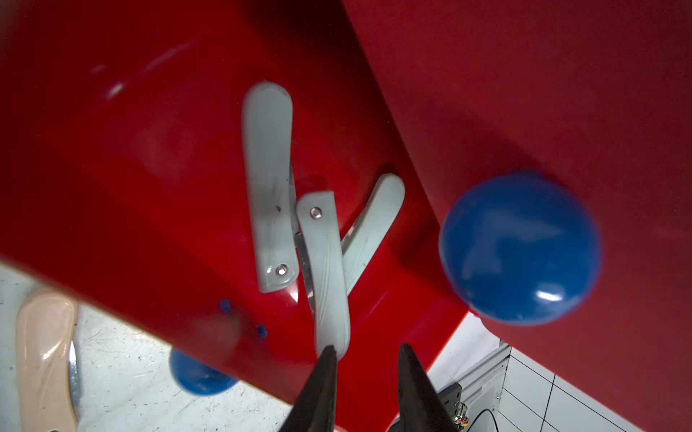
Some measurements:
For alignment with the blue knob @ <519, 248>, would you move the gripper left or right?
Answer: right
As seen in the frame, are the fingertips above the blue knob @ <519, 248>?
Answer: no
